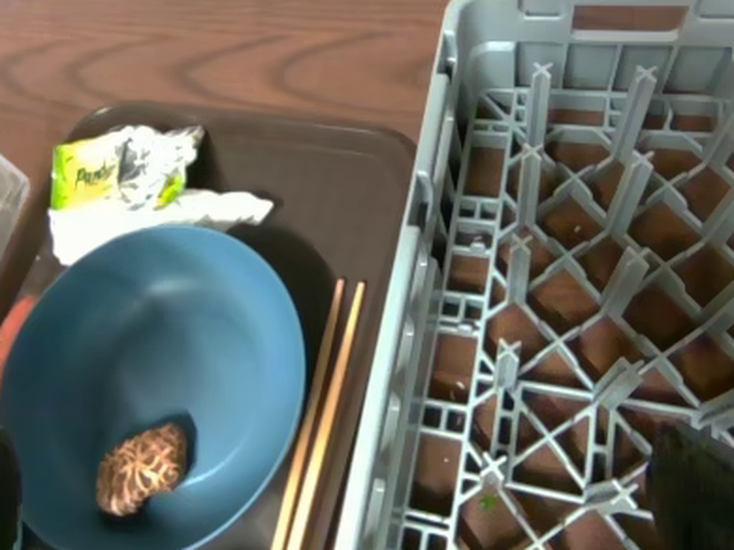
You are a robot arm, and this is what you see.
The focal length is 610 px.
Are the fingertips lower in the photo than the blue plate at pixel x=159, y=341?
Yes.
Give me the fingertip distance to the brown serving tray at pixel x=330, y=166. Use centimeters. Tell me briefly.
It measures 36.8 cm.
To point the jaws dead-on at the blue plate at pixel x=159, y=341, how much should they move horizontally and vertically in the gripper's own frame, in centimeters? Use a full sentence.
It's 12.5 cm to the left and 15.8 cm down in the gripper's frame.
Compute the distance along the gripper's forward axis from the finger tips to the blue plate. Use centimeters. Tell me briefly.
Around 28.5 cm forward.
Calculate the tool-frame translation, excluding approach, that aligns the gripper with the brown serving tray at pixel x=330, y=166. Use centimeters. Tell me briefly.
Move 0.9 cm to the left and 5.7 cm down.
